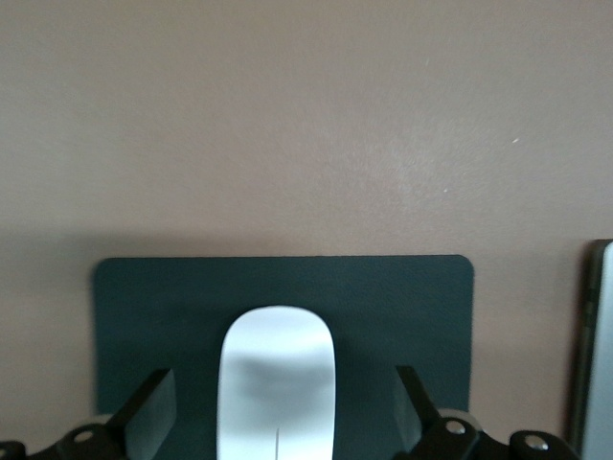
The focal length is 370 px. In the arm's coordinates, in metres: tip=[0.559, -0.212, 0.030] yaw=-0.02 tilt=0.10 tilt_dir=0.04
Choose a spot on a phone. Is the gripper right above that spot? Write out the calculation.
Phone: pixel (590, 433)
Spot straight below the gripper: (284, 352)
Error right in the picture ≈ 0.176 m
Error up in the picture ≈ -0.062 m
Picture right, in the arm's axes = (cos(yaw), sin(yaw)) = (cos(-0.02), sin(-0.02)) = (1.000, -0.020)
Picture up, in the arm's axes = (-sin(yaw), cos(yaw)) = (0.020, 1.000)
Move = error right × picture right + error up × picture up = 0.176 × (1.000, -0.020) + (-0.062) × (0.020, 1.000) = (0.175, -0.066) m
Target = tip + move = (0.559, -0.212) + (0.175, -0.066) = (0.734, -0.278) m
Distance to move = √(0.175² + (-0.066)²) = 0.187 m
Lined up (within 0.02 m)? 0.187 ≥ 0.02, so no
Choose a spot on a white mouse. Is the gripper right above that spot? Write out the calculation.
White mouse: pixel (278, 374)
Spot straight below the gripper: (284, 352)
Error right in the picture ≈ -0.004 m
Error up in the picture ≈ -0.011 m
Picture right, in the arm's axes = (cos(yaw), sin(yaw)) = (cos(-0.02), sin(-0.02)) = (1.000, -0.020)
Picture up, in the arm's axes = (-sin(yaw), cos(yaw)) = (0.020, 1.000)
Move = error right × picture right + error up × picture up = -0.004 × (1.000, -0.020) + (-0.011) × (0.020, 1.000) = (-0.004, -0.011) m
Target = tip + move = (0.559, -0.212) + (-0.004, -0.011) = (0.555, -0.223) m
Distance to move = √((-0.004)² + (-0.011)²) = 0.012 m
Lined up (within 0.02 m)? 0.012 < 0.02, so yes
